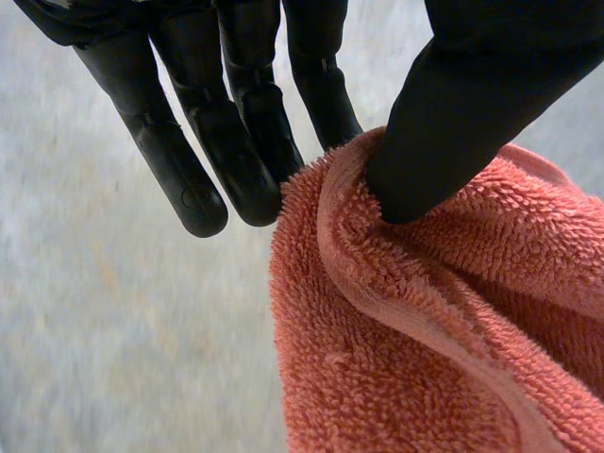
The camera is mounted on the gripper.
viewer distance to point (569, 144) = 101.2 centimeters
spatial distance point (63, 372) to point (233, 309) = 28.6 centimeters
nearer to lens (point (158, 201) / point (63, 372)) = point (63, 372)
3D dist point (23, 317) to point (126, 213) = 23.3 centimeters
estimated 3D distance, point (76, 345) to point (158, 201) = 28.2 centimeters
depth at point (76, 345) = 60.6 centimeters
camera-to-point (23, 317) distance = 59.9 centimeters
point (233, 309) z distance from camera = 68.2 centimeters
